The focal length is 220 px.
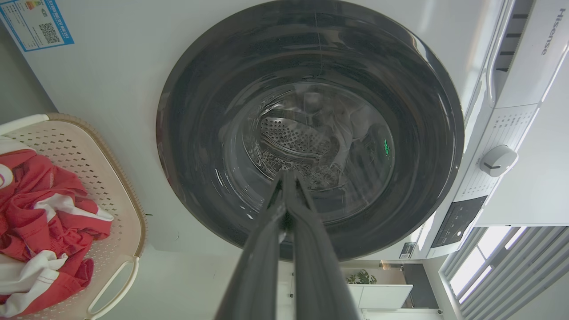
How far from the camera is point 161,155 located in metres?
0.351

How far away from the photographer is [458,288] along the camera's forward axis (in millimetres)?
2301

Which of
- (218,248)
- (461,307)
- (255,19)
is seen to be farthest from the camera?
(461,307)

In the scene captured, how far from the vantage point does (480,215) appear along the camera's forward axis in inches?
17.46

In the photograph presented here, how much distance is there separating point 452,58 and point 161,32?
376mm

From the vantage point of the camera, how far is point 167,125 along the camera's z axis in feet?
1.055

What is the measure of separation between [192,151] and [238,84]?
0.135m

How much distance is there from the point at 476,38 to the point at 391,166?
0.194m

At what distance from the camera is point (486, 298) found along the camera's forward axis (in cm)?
193.3

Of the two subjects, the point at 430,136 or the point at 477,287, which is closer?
the point at 430,136

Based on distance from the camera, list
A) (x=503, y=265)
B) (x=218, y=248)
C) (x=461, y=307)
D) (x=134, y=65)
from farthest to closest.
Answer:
(x=461, y=307) > (x=503, y=265) > (x=218, y=248) > (x=134, y=65)

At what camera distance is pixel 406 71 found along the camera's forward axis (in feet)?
0.829

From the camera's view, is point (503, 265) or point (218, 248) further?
point (503, 265)

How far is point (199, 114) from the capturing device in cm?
32.0

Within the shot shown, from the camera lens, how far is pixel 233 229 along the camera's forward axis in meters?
0.459

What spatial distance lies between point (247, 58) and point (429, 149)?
0.279 meters

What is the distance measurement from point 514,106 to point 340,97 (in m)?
0.250

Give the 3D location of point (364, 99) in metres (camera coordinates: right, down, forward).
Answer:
(0.110, -0.098, 0.300)

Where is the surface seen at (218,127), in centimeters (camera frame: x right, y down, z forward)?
(-10.4, -6.8, 34.5)

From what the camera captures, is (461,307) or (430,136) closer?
(430,136)

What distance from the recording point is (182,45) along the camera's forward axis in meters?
0.282

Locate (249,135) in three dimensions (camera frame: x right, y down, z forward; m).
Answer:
(-0.063, -0.061, 0.382)

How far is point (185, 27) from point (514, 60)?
0.418 metres
